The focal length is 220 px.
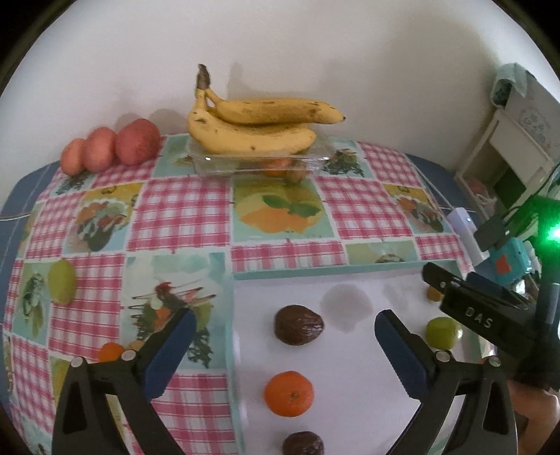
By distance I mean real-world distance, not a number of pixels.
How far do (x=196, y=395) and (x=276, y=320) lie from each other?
100 mm

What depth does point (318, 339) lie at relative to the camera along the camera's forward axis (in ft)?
0.60

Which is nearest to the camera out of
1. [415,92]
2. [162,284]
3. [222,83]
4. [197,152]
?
[162,284]

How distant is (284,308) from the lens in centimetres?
17.0

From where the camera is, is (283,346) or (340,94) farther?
(340,94)

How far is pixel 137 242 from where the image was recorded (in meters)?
0.20

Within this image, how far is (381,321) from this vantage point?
0.312ft

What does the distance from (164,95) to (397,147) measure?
0.49 metres

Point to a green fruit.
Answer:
[62, 281]

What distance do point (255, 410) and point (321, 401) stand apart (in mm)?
58

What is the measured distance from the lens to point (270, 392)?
13.2 cm

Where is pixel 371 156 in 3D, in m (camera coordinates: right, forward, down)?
(0.170, 0.367, -0.175)

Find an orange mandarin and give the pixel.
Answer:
(288, 393)

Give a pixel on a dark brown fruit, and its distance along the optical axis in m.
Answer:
[298,325], 0.161 m

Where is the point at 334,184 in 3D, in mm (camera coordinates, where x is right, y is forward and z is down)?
(75, 300, -91)

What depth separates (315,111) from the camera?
0.24 m

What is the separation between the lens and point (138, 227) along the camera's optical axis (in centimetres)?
20.8

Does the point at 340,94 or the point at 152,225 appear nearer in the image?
the point at 152,225

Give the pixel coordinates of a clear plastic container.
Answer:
(259, 162)

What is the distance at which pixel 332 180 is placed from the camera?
309 mm

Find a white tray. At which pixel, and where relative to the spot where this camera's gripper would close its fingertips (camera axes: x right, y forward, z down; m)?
[315, 271], offset (0.029, 0.062, -0.012)

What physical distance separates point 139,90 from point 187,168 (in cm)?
19.5
